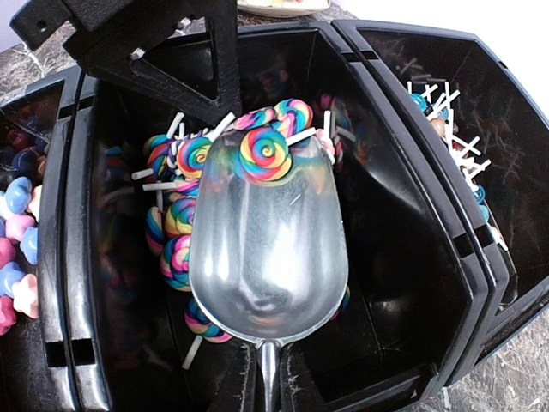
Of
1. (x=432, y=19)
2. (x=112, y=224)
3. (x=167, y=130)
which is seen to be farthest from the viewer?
(x=432, y=19)

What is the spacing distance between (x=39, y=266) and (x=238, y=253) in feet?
0.227

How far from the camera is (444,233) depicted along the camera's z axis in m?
0.078

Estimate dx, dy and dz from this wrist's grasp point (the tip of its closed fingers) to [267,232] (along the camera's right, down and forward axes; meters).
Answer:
(0.000, -0.042, 0.021)

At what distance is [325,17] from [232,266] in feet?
1.503

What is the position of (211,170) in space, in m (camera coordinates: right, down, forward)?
(-0.023, -0.015, 0.122)

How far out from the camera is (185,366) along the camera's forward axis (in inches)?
5.51

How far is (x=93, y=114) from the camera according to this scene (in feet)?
0.303

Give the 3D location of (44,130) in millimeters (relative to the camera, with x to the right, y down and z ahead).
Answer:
(-120, -41, 124)

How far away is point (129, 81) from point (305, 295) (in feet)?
0.349

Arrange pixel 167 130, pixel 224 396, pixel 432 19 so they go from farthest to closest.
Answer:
pixel 432 19, pixel 167 130, pixel 224 396

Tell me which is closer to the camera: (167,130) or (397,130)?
(397,130)

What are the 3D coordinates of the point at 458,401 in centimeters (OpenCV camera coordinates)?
(14.6, 14.7, 15.5)

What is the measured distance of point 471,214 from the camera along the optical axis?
0.079 m

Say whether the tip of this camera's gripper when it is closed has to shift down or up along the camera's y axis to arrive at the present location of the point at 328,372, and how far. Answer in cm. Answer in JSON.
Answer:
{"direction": "down", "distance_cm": 4.1}

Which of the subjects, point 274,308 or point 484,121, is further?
point 484,121

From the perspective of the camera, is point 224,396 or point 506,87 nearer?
point 224,396

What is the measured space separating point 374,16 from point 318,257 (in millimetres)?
523

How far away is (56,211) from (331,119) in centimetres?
12.4

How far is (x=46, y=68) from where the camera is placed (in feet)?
0.817

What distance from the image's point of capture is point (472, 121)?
0.563 ft

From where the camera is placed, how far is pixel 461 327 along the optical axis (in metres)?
0.074

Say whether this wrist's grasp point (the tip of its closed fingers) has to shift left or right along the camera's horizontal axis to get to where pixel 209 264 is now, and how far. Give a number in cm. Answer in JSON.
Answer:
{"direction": "left", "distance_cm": 2.0}

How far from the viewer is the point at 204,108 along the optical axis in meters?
0.132

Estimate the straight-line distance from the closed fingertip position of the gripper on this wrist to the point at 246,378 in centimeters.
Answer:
2.6

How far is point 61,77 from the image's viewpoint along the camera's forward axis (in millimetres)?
106

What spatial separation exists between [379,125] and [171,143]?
0.333 feet
